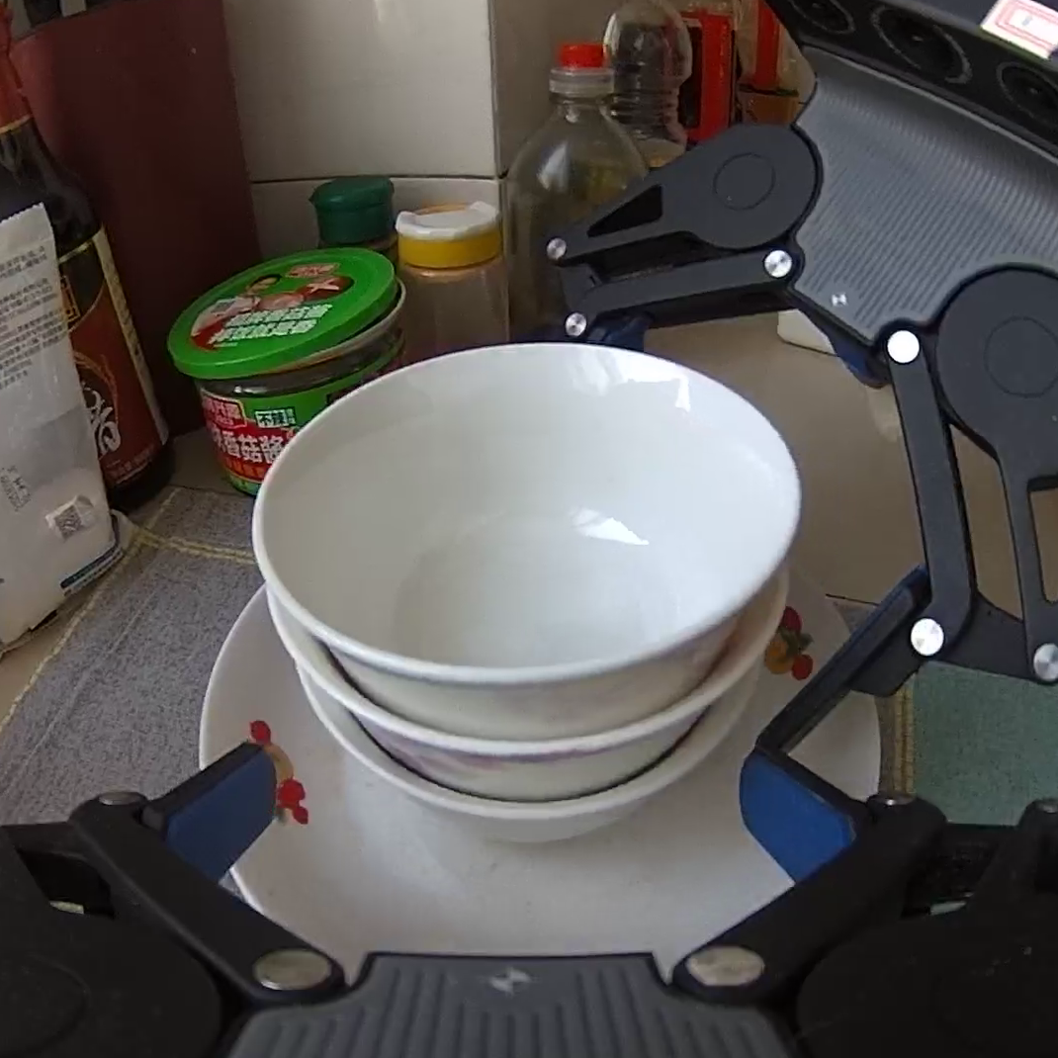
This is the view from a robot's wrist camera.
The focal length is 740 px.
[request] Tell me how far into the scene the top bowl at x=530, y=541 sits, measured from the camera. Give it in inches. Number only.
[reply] 7.0
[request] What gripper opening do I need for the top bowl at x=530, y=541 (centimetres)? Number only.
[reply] 9.5
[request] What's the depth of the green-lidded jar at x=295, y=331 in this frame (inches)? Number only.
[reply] 10.4
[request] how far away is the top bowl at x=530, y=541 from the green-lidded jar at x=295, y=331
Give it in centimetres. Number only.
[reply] 15.0
